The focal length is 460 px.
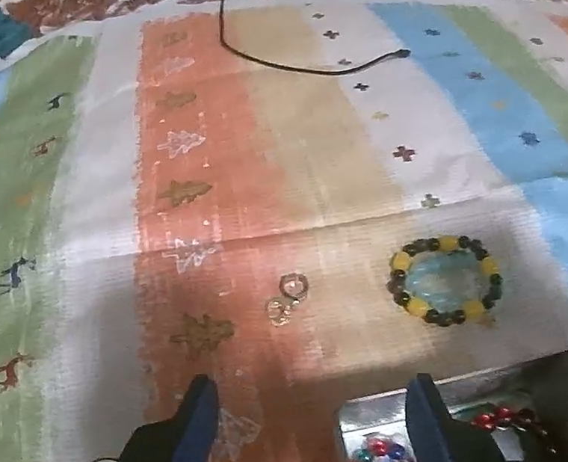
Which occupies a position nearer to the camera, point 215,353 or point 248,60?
point 215,353

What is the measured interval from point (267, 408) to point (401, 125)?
0.289m

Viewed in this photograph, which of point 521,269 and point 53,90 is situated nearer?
point 521,269

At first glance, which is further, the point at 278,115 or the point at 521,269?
the point at 278,115

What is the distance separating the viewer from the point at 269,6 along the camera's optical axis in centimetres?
59.3

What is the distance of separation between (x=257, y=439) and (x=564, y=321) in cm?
23.0

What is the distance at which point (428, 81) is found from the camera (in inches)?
18.54

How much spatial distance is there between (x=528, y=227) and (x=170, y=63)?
1.343ft

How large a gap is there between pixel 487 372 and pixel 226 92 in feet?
1.198

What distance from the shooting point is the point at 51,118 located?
1.446 ft

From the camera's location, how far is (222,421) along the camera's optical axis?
0.800 ft

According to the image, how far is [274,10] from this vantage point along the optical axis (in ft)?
1.915

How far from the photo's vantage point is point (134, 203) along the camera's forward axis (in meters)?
0.356

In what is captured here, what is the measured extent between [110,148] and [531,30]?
625mm

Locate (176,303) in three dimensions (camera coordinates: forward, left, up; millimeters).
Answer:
(297, 72, -47)

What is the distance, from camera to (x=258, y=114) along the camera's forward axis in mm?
430

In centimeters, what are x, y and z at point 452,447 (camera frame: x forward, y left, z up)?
(8.1, -3.4, -4.4)

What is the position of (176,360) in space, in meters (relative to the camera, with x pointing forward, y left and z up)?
(0.269, 0.067, -0.078)

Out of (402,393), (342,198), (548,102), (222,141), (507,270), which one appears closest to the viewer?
(402,393)

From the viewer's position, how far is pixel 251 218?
1.137 feet

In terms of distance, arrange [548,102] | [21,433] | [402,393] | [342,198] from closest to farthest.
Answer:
[402,393] → [21,433] → [342,198] → [548,102]

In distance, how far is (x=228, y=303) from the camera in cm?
29.8

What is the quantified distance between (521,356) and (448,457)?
0.232m
